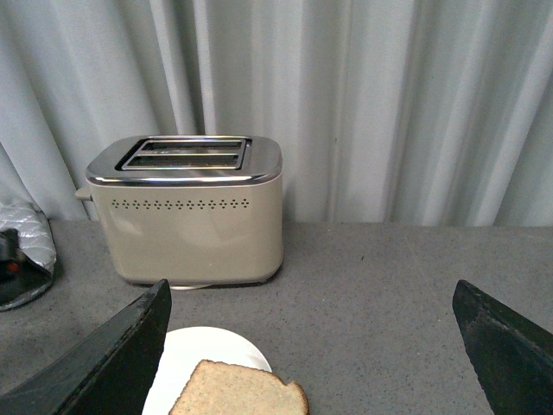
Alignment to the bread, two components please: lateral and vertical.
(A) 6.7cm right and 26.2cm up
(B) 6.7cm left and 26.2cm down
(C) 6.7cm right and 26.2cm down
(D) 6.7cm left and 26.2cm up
B
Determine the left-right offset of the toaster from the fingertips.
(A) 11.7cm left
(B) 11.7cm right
A
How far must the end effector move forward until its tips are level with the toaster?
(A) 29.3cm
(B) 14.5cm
A
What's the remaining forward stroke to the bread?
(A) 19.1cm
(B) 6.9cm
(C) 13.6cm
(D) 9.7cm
C
